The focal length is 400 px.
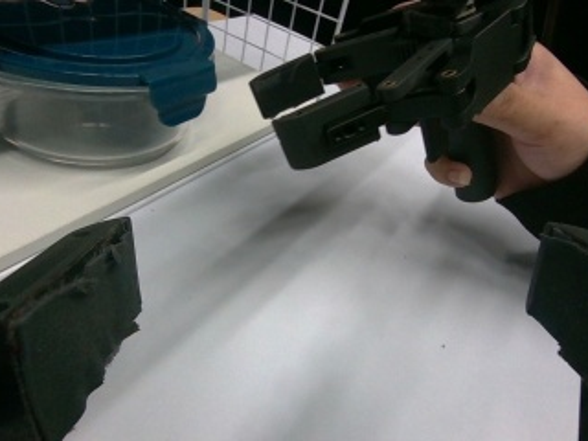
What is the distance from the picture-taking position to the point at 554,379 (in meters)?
0.221

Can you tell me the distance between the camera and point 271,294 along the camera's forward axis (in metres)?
0.220

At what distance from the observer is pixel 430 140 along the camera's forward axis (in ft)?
0.757

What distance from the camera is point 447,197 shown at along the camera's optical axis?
338 millimetres

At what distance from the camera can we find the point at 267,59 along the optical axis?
473 millimetres

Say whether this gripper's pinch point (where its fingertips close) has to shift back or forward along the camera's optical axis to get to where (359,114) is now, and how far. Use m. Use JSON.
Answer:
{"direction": "forward", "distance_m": 0.051}

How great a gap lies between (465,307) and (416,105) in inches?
5.54

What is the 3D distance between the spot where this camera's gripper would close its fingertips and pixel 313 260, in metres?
0.136

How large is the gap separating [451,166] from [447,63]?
0.078m

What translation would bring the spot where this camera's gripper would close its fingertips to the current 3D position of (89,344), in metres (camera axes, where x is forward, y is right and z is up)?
(-0.047, -0.044, -0.014)

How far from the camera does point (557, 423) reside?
20.1cm

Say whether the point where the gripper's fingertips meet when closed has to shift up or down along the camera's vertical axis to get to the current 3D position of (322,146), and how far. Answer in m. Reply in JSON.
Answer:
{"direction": "up", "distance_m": 0.037}

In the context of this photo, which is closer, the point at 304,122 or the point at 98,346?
the point at 98,346

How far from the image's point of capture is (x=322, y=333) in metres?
0.209

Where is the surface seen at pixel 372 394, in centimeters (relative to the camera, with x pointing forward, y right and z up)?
(19.0, 3.7, -8.3)

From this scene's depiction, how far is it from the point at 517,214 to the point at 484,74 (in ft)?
0.363

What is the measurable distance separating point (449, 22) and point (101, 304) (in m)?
0.176

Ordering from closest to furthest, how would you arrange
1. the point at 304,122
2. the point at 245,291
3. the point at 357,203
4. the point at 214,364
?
1. the point at 304,122
2. the point at 214,364
3. the point at 245,291
4. the point at 357,203

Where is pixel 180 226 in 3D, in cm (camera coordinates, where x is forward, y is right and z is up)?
(24.2, -6.9, -0.4)

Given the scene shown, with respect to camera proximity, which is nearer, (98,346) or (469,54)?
(98,346)

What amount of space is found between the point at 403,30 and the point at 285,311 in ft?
0.519

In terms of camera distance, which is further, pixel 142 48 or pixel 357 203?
pixel 357 203

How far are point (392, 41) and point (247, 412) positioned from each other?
7.59 inches

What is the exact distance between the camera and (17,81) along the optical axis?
19.4 cm

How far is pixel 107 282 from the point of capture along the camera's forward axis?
0.227 ft

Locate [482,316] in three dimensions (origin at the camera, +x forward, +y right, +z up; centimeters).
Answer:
(24.4, 11.6, -6.0)

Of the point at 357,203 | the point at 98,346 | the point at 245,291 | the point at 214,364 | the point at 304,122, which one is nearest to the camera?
the point at 98,346
